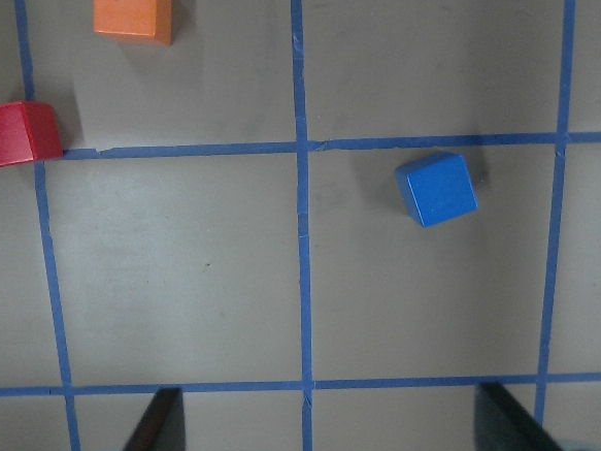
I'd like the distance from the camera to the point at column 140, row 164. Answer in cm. Close to 44 centimetres.
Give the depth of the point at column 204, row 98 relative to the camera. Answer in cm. 43 centimetres, roughly.
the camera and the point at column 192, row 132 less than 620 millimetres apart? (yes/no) Yes.
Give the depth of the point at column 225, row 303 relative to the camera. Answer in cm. Roughly 47 centimetres from the viewpoint.
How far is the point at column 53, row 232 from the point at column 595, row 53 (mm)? My estimate is 525 millimetres.
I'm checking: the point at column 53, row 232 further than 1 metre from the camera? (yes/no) No.
